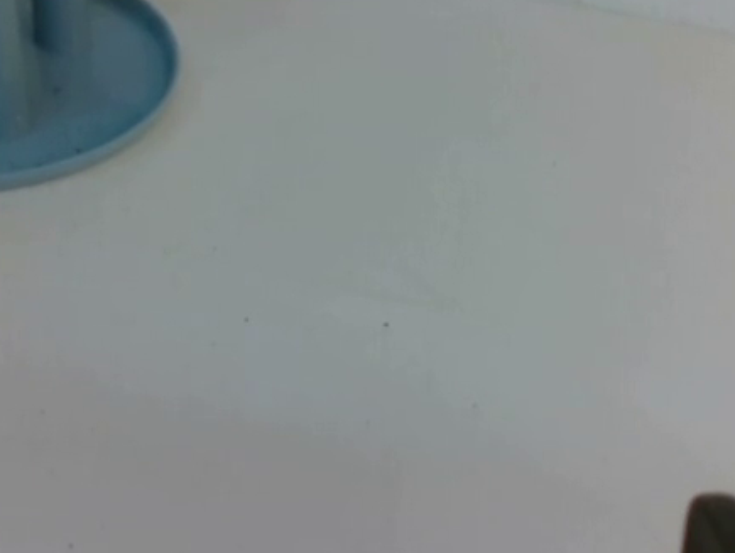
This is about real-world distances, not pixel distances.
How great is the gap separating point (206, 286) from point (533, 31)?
0.911 feet

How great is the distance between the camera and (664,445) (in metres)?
0.33

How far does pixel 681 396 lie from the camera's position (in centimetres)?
34.8

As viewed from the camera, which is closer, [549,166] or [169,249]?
[169,249]

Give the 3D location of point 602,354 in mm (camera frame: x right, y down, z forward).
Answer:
(82, 27, 358)

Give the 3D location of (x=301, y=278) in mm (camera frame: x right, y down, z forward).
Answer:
(-24, 1, 363)

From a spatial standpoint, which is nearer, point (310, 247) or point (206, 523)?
point (206, 523)

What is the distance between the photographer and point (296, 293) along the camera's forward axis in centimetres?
35.6

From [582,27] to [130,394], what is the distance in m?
0.36

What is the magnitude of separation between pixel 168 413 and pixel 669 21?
408 mm

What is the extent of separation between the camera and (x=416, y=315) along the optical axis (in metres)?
0.36

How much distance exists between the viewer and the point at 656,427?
33.5 cm

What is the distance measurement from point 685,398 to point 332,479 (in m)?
0.13

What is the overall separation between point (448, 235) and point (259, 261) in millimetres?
78

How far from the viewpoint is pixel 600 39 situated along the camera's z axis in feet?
1.82

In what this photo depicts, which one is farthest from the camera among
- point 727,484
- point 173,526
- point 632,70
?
point 632,70

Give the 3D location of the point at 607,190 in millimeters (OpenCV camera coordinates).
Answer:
(103, -37, 441)

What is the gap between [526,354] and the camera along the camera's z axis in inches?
13.83

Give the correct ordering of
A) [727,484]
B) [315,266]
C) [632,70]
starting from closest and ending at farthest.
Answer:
[727,484]
[315,266]
[632,70]

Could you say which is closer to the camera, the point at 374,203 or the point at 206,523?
the point at 206,523

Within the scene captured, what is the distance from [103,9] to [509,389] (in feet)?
0.91

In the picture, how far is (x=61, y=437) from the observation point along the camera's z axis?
29.1cm

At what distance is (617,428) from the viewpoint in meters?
0.33
